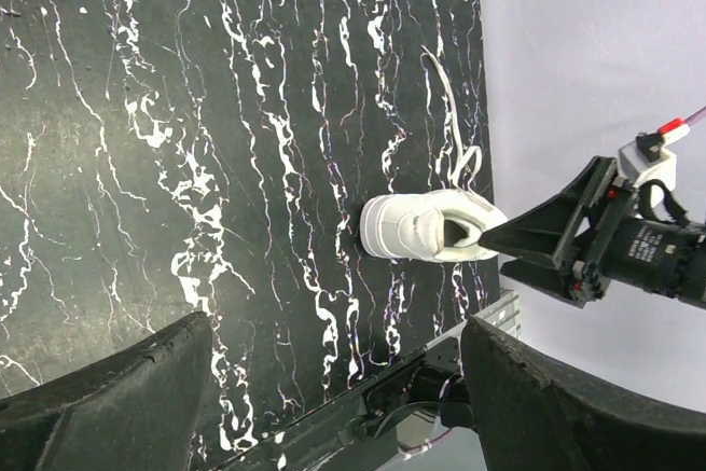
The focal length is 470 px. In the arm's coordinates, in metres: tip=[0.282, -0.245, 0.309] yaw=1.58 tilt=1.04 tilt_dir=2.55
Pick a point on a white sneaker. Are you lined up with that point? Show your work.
White sneaker: pixel (425, 226)
Where the gripper would land if it went straight down: (79, 261)
Gap right in the image ≈ 0.301 m
Gap up in the image ≈ 0.027 m
Image right, in the arm's axes = (cos(yaw), sin(yaw)) = (cos(1.58), sin(1.58)) = (-0.009, 1.000)
Image up, in the arm's axes = (-sin(yaw), cos(yaw)) = (-1.000, -0.009)
Move = gap right * image right + gap up * image up = 0.301 * (-0.009, 1.000) + 0.027 * (-1.000, -0.009) = (-0.030, 0.301) m
Target = tip + move = (0.282, -0.245) + (-0.030, 0.301) = (0.252, 0.056) m
Distance to move = sqrt((-0.030)^2 + 0.301^2) = 0.302 m
Lined up (within 0.02 m)? 0.302 >= 0.02, so no
